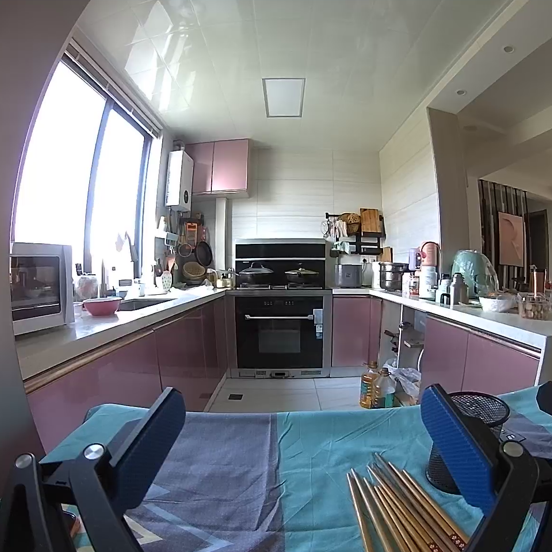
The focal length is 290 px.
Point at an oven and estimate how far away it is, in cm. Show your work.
Location: (282, 329)
Edge pixels: (231, 333), (330, 333)
Apparent size = 330 − 231 = 99 px
Physical size ≈ 84.8 cm
Depth = focal length × physical size / apparent size = 290 × 84.8 / 99 = 248.4 cm
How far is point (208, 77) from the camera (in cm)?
146.3
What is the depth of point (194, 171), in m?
2.558
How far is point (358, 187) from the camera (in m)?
2.948
